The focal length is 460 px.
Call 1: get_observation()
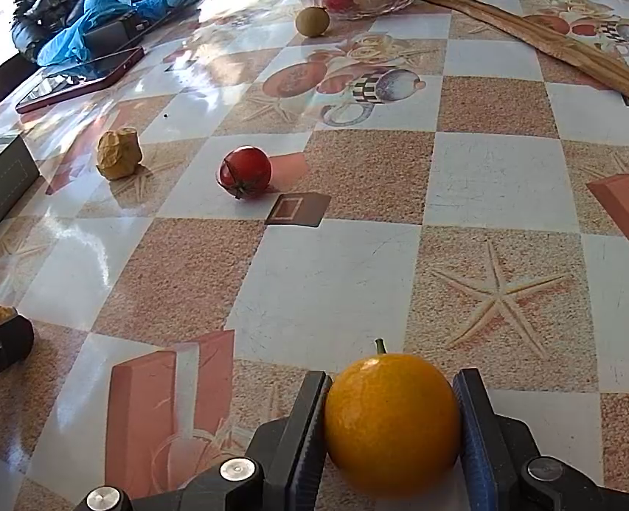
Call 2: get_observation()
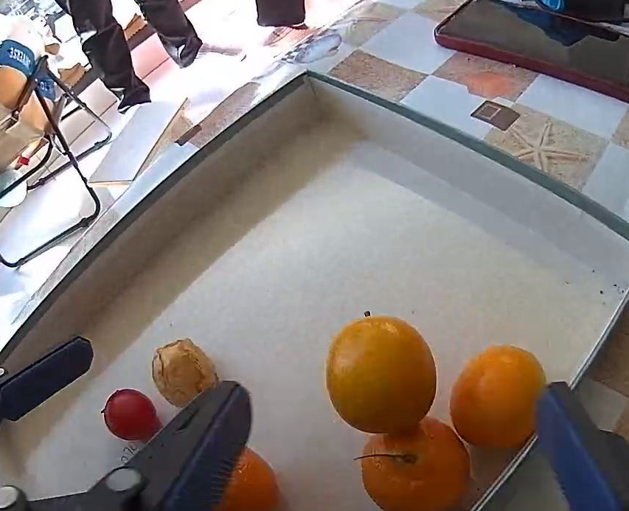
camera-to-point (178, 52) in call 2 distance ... 57.1 inches
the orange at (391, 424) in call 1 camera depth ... 3.6 inches
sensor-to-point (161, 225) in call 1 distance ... 8.2 inches
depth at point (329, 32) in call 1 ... 13.4 inches
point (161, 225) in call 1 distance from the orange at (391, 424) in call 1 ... 6.1 inches
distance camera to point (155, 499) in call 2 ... 2.7 inches
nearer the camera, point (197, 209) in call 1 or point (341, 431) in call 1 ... point (341, 431) in call 1
